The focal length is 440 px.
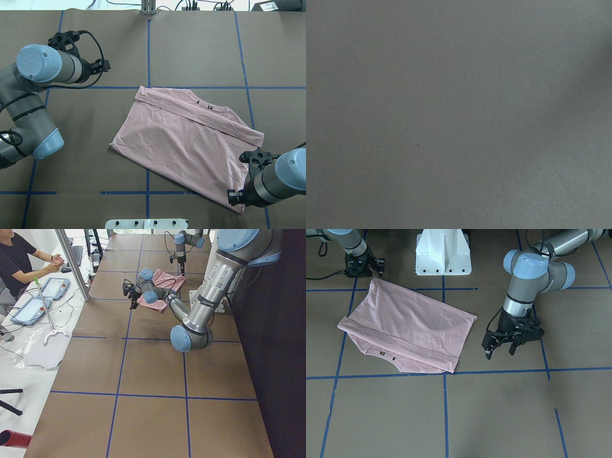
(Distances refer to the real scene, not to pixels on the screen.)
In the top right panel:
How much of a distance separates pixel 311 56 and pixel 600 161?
240 mm

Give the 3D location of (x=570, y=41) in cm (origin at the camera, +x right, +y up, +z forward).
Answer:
(10.1, 6.6, 41.3)

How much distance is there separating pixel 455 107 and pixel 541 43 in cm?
11.1

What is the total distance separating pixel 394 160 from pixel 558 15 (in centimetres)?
21.9

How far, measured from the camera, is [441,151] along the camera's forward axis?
0.321 meters

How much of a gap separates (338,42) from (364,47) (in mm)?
20

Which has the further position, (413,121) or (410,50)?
(410,50)

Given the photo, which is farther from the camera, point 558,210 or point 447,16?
point 447,16

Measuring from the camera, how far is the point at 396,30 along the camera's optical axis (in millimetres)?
362

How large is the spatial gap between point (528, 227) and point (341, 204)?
0.131m

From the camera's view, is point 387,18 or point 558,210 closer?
point 558,210

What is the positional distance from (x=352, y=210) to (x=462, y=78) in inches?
5.49

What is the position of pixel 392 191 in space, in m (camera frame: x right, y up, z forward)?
(-0.045, -0.052, 0.295)

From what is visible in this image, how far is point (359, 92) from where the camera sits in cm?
32.5

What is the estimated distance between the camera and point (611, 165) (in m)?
0.360

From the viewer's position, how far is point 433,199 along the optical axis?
30.1 centimetres

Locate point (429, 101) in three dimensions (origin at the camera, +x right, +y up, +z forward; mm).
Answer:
(-23, 10, 339)

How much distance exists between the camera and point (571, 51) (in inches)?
16.06

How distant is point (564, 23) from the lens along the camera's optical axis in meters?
0.422

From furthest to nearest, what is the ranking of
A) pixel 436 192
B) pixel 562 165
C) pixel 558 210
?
pixel 562 165 > pixel 558 210 > pixel 436 192

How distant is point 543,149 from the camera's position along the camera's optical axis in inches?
13.71

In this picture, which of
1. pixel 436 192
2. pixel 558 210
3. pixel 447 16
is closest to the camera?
pixel 436 192

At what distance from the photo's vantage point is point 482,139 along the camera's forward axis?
33.7 cm
